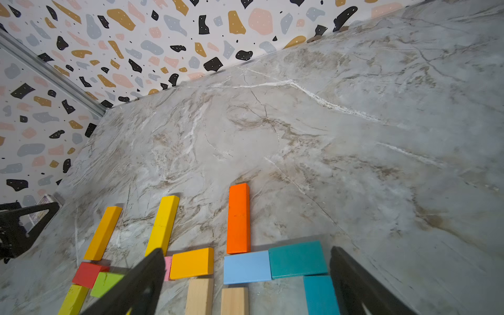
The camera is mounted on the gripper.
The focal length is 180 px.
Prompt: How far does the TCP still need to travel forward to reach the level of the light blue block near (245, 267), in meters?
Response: 0.072

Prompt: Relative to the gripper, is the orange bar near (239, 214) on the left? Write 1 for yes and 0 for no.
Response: 1

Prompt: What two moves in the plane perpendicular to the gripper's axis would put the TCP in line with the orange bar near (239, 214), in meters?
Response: left 0.015; down 0.091

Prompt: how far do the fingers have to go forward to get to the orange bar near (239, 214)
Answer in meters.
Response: 0.125

